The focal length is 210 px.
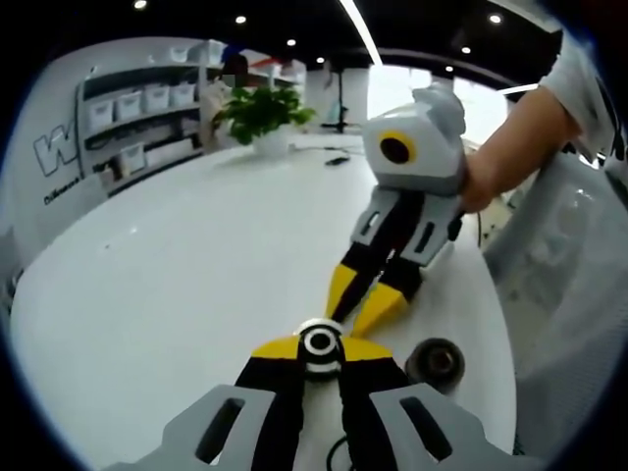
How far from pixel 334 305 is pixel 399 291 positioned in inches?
1.96

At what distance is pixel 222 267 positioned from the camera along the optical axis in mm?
211

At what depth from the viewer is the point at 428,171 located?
0.424ft

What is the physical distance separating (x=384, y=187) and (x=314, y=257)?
0.339 ft

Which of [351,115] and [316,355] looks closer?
[316,355]

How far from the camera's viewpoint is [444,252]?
227 millimetres

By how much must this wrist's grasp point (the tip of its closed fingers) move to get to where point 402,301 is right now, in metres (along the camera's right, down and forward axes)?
(0.052, -0.018, 0.011)

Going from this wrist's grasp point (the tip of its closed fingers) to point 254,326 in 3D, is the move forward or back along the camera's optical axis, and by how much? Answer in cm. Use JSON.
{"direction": "forward", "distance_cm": 3.6}

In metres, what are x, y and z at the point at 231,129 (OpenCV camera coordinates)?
(-0.318, -0.408, 0.633)

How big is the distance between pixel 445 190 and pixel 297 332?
0.494 ft

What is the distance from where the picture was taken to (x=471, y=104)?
111.40 inches

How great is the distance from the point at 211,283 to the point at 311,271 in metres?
0.104

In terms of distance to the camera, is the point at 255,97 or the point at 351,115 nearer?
the point at 255,97

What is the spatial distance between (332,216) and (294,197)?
0.101 meters

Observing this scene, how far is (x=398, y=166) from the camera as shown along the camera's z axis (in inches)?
5.59

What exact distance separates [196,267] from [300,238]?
0.132 metres

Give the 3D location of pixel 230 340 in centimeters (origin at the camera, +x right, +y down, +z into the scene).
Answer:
(-6.8, 7.7, 13.8)

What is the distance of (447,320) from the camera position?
0.482ft

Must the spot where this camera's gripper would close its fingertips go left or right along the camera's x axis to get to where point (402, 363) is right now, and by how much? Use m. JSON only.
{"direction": "right", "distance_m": 0.056}

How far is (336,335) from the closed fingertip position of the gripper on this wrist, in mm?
17

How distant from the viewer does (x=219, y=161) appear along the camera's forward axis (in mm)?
789

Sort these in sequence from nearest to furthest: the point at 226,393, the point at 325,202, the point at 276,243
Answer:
1. the point at 226,393
2. the point at 276,243
3. the point at 325,202

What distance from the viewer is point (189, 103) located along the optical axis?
1.571 m

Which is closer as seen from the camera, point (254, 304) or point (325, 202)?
point (254, 304)

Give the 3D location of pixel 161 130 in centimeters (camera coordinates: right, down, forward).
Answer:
(-186.9, -131.0, 169.2)

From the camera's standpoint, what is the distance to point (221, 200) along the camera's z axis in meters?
0.377

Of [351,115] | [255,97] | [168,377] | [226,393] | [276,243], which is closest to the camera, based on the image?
[226,393]
